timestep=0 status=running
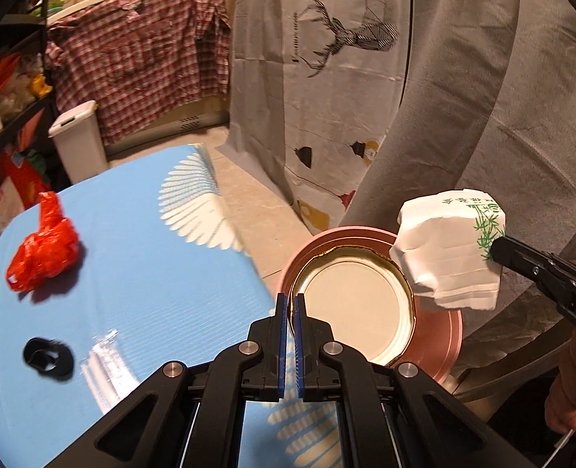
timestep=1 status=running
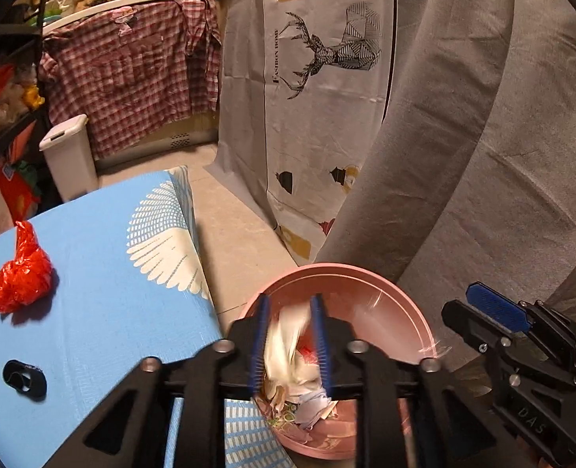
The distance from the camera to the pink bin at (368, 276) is 12.7 in.
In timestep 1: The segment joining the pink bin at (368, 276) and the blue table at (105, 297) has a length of 13.2 in.
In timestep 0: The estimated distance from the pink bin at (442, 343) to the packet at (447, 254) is 7.4 in.
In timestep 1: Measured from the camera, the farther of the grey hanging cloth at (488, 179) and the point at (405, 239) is the point at (405, 239).
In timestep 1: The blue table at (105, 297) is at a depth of 8.1 in.
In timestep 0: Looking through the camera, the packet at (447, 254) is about 5.9 in away.
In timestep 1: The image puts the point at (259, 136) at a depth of 24.9 in.
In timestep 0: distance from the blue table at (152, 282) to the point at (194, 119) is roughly 44.3 in
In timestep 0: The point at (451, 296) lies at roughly 5.9 in from the camera.
